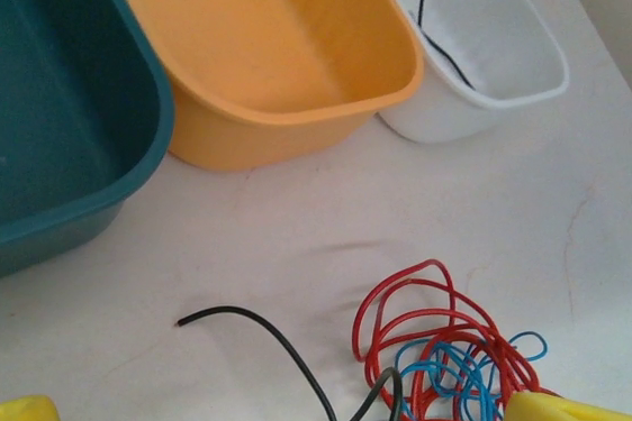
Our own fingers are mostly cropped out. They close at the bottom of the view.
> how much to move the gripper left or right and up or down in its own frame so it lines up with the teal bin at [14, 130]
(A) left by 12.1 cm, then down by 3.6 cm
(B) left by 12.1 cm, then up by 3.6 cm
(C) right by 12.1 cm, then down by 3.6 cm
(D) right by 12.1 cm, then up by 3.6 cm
(B) left by 12.1 cm, then up by 3.6 cm
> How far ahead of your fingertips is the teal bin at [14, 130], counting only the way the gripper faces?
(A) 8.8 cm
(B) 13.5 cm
(B) 13.5 cm
